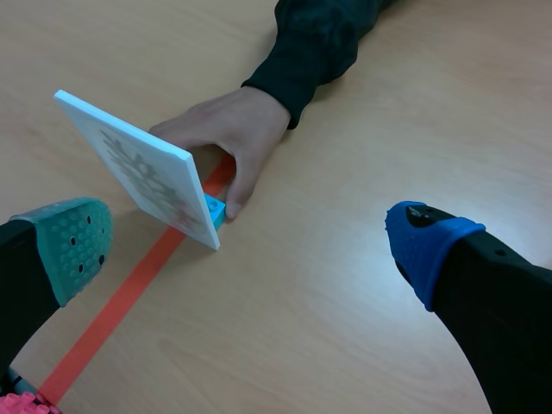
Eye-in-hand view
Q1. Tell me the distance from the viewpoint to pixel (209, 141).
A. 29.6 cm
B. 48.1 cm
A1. A

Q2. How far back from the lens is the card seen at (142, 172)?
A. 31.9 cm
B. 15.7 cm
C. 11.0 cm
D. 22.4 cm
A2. D

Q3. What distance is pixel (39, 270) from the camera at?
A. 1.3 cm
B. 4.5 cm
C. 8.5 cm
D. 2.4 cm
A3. C

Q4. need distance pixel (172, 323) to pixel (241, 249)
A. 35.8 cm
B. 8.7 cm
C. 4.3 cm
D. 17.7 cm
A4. B

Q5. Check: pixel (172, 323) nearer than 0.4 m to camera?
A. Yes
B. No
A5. A

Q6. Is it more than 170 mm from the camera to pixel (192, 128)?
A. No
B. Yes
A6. B

